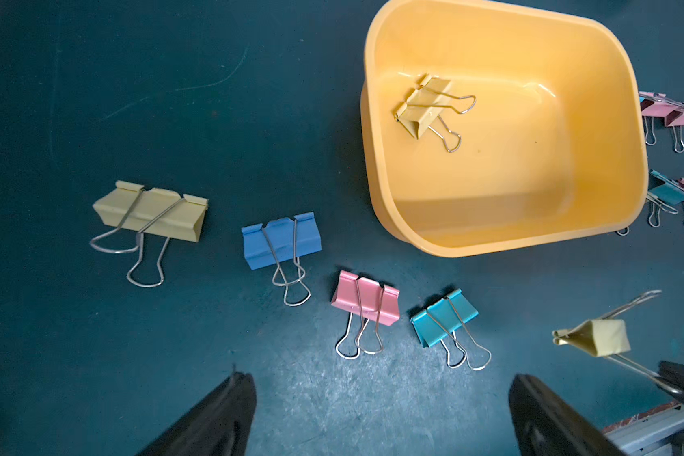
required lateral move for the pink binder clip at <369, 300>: Left.
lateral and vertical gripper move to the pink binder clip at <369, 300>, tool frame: 1.1 cm to the left, 4.8 cm down.
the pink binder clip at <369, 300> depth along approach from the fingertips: 10.4 cm.
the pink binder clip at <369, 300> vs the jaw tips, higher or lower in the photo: Higher.
